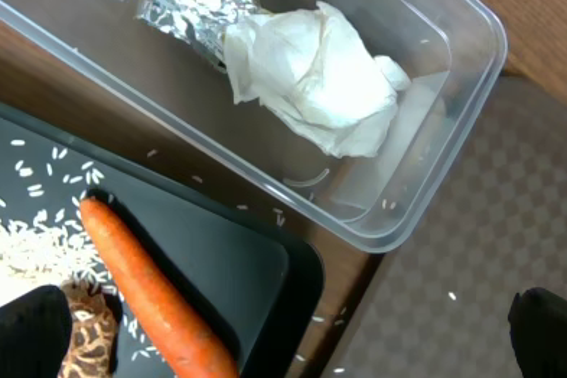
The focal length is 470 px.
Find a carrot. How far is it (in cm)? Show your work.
Position in the image: (194, 351)
Edge pixels: (136, 316), (173, 287)
Span in the image = sqrt((173 - 136)^2 + (316 - 287)^2) = 47 px
True span: about 2.5 cm
Depth = focal length * true span / span in the image = 470 * 2.5 / 47 = 25.0 cm
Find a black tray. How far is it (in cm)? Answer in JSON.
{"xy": [244, 270], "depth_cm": 28.8}
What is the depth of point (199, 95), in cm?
28.4
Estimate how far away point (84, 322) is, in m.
0.255
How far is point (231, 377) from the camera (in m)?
0.260
